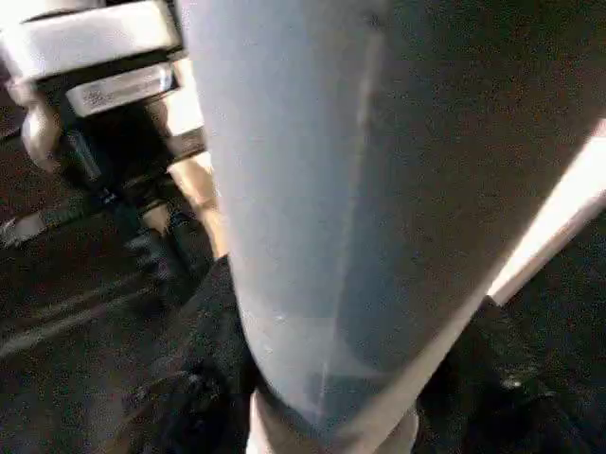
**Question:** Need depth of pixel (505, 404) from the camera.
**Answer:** roughly 6.5 cm

